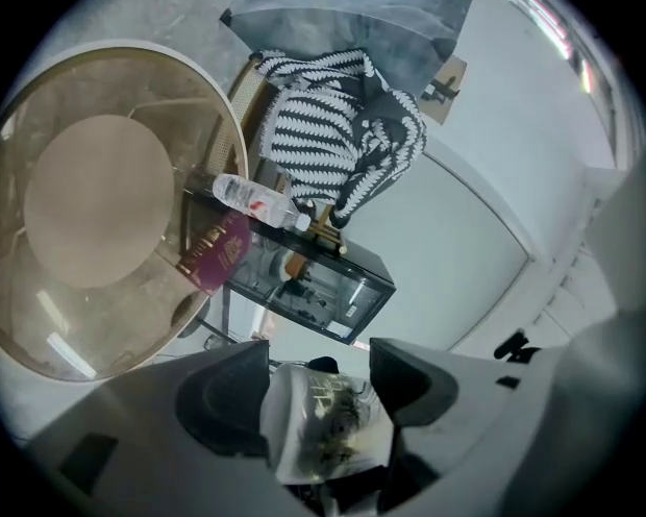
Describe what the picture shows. A gripper holds a whitish object with dark and gold markings near a round glass table, a plastic bottle, a patterned cloth and a black glass-fronted box.
From where this photo was taken, how far away is the black-and-white striped cloth @ (328, 130) (inches)? Answer in JSON. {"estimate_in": 19.2}
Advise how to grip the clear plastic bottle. Gently, around its middle, without squeezing.
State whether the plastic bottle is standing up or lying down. The bottle is lying on its side.
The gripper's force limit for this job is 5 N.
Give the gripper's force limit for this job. 5 N
Depth to the surface at (332, 223), please. Use inches. Answer in JSON. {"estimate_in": 26.7}
